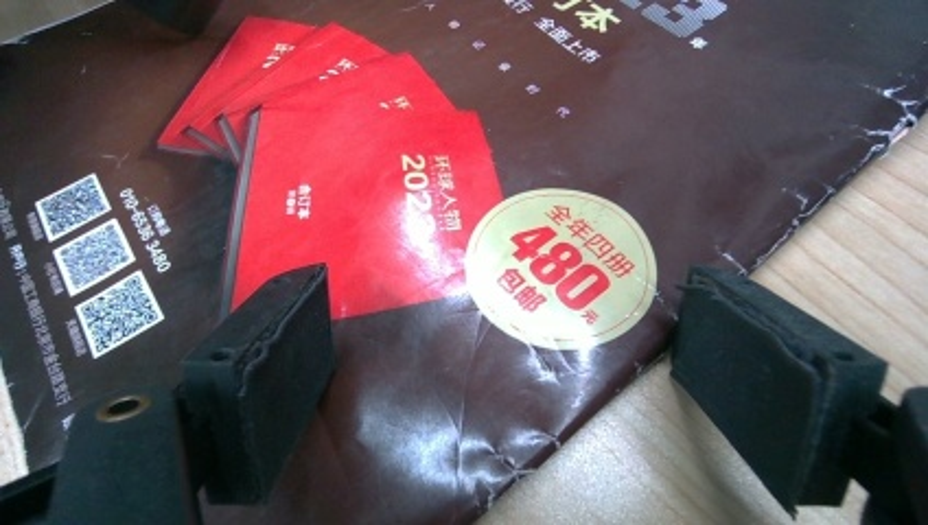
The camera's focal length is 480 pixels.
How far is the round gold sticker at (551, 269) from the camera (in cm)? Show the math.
True size: about 4.0 cm
Endpoints: (465, 269), (655, 269)
Size in pixels = 655 - 465 = 190 px
Distance = focal length * true size / size in pixels = 480 * 4.0 / 190 = 10.1 cm
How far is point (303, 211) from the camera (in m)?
0.109
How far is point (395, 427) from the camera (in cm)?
8.5
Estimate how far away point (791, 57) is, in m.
0.137
